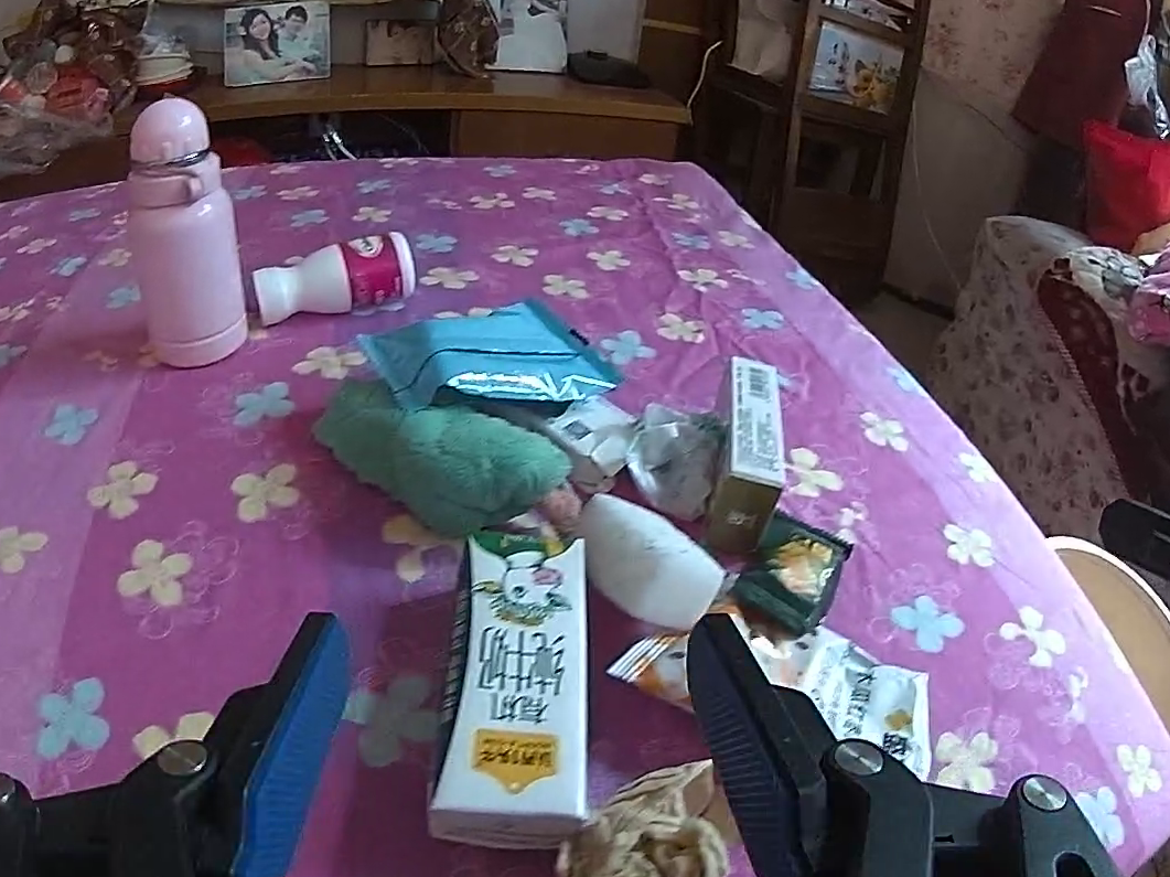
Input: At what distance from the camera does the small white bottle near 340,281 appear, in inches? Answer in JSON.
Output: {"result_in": 17.0}
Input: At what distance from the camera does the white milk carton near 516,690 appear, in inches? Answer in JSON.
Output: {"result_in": 8.4}
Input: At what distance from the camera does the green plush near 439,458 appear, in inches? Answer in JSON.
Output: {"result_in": 11.4}
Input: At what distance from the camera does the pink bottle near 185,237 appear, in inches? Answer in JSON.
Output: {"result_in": 13.6}
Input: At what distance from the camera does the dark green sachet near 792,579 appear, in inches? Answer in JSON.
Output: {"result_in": 10.4}
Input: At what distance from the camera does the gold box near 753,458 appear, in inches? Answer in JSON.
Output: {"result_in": 11.7}
